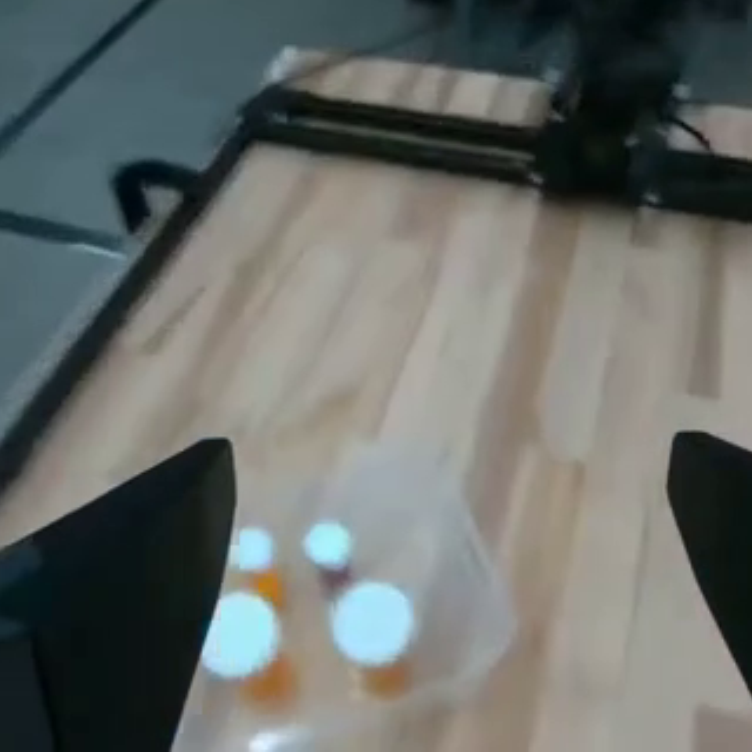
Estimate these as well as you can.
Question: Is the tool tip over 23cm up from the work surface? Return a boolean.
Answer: True.

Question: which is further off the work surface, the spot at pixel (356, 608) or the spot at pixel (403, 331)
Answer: Of the spot at pixel (356, 608) and the spot at pixel (403, 331), the spot at pixel (356, 608) is higher.

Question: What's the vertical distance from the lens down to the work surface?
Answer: The camera is 49.2cm above the work surface.

